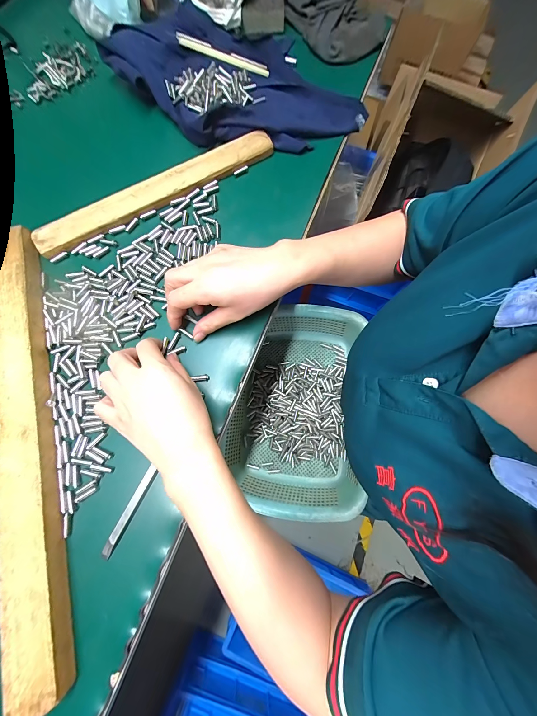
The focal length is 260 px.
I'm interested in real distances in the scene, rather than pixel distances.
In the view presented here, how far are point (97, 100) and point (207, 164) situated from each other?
22.5 centimetres

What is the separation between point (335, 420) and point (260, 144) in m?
0.410

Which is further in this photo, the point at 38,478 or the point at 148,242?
the point at 148,242

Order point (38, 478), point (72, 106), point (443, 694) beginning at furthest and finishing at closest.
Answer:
point (72, 106)
point (38, 478)
point (443, 694)

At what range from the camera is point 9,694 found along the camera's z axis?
0.204 meters

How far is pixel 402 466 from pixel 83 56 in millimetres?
680

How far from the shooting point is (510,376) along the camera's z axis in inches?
6.36

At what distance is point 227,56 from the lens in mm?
362

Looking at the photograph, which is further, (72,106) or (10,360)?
(72,106)

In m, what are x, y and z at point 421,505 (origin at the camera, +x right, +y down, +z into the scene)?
(0.110, 0.106, 0.187)

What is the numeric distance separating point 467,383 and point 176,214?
1.162ft

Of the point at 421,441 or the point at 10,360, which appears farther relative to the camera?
the point at 10,360

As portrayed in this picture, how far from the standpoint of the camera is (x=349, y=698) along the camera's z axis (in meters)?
0.169

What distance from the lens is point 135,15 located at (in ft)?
1.275

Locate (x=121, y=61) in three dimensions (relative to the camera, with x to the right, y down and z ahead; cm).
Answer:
(-19.1, -38.6, 33.9)

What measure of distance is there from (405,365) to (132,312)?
290 millimetres

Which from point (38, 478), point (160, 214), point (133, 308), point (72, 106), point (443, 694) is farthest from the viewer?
point (72, 106)

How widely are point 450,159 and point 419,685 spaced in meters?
0.764

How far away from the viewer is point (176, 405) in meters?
0.219

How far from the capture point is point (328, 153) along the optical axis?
36.5cm

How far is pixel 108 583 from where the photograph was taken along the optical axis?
242mm

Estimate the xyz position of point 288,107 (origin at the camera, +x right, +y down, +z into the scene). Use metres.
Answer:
(0.028, -0.348, 0.363)

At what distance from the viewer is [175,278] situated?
10.33 inches
